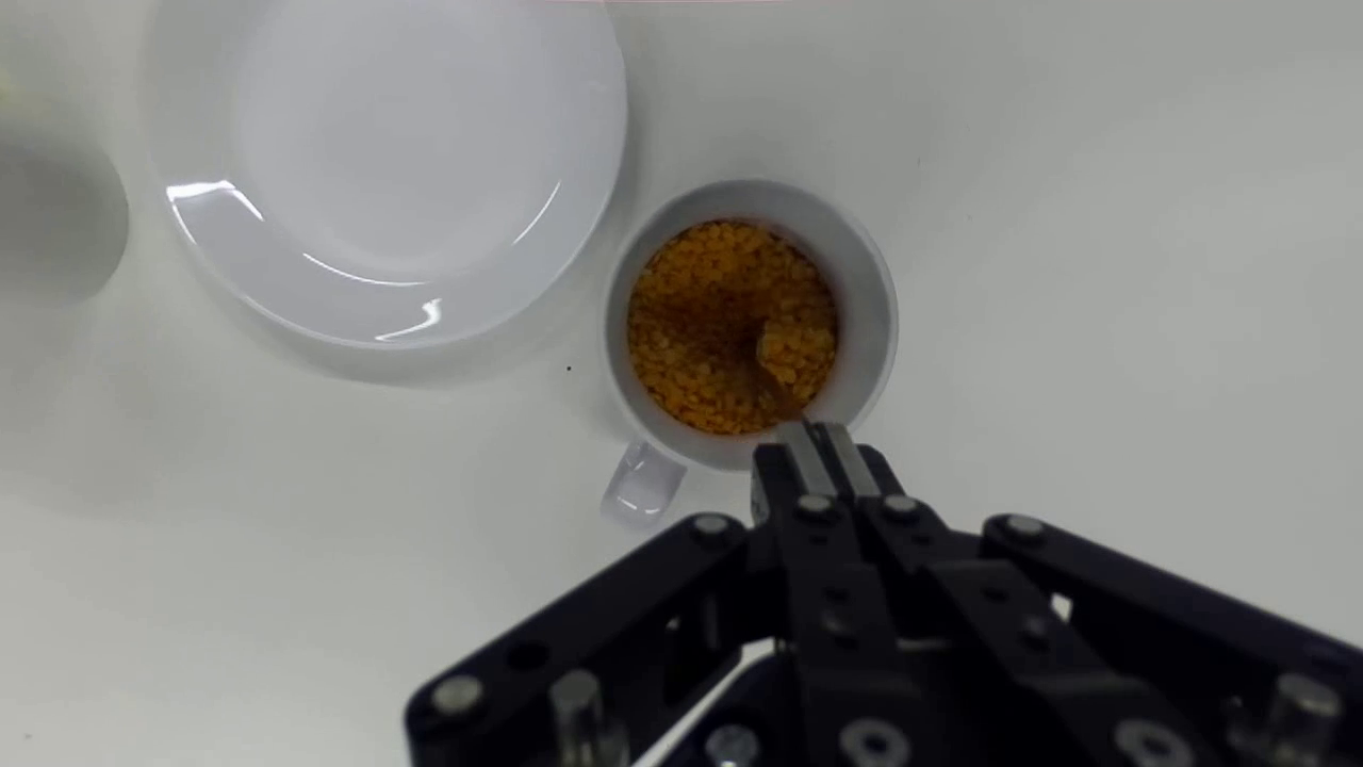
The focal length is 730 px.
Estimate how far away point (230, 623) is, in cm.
31.5
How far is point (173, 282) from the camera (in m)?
0.304
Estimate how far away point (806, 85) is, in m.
0.303
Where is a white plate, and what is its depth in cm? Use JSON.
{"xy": [386, 134], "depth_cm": 29.9}
